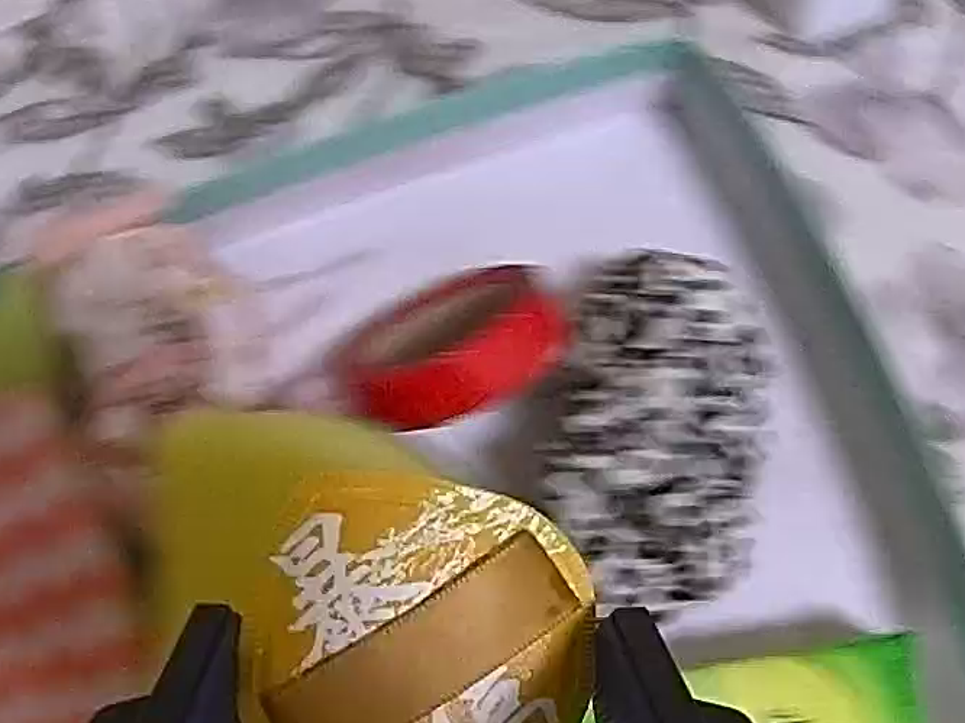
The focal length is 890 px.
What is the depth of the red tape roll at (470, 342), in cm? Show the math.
Real size ≈ 5.6 cm
Edge pixels: (348, 404), (555, 300)
Apparent size = √((555 - 348)² + (404 - 300)²) = 232 px
Depth = focal length · real size / apparent size = 890 · 5.6 / 232 = 21.5 cm
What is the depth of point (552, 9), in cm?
29.7
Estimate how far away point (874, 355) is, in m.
0.199
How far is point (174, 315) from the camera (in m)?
0.227
